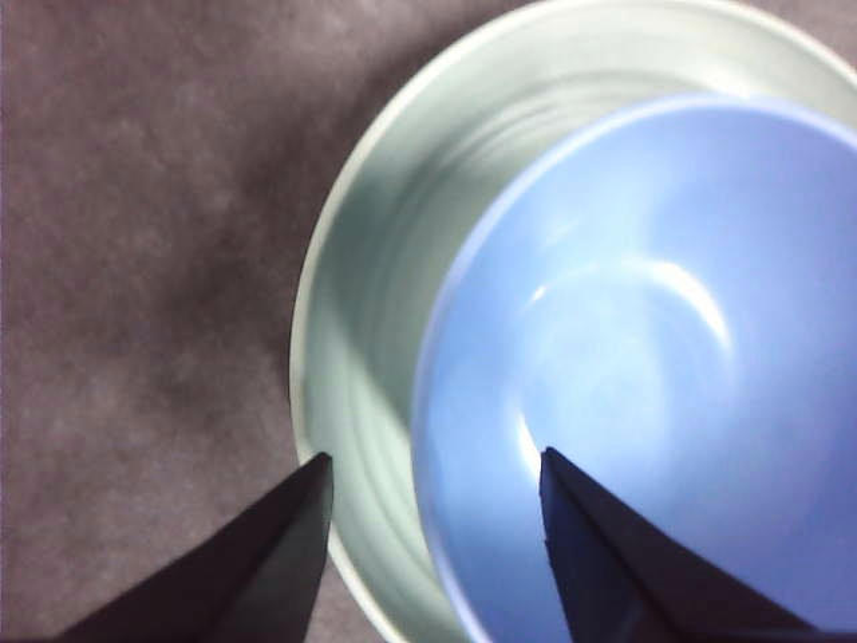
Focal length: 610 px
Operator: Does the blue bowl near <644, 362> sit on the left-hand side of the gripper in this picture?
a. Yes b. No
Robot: b. No
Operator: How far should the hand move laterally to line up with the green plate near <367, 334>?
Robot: 2.0 centimetres left
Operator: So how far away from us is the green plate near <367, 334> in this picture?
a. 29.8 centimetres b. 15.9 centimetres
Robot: b. 15.9 centimetres
